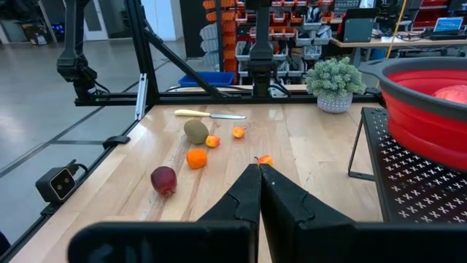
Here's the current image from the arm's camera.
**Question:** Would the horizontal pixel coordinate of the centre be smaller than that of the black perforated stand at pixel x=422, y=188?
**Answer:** Yes

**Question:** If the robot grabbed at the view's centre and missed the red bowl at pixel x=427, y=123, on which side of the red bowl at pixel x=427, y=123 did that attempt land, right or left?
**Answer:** Left

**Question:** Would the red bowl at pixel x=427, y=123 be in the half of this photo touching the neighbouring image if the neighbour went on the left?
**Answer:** No

